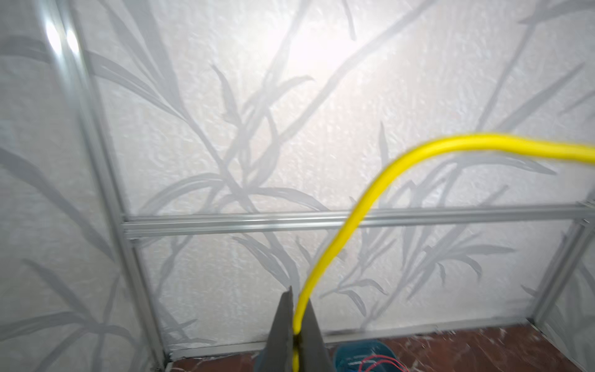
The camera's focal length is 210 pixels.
Prompt: What distance separates pixel (217, 146) from pixel (121, 301)?
Options: 0.39 meters | 0.59 meters | 0.26 meters
Response: 0.39 meters

Prompt: Can you measure pixel (159, 32) to pixel (104, 131)?
Options: 0.46 meters | 0.71 meters | 0.20 meters | 0.30 meters
Response: 0.20 meters

Prompt: Guess how far pixel (159, 32) is from the lens.
Options: 0.20 meters | 0.11 meters | 0.36 meters | 0.06 meters
Response: 0.36 meters

Prompt: Let me know the depth of pixel (121, 301).
Options: 0.71 meters | 0.47 meters | 1.08 meters | 0.31 meters
Response: 0.47 meters

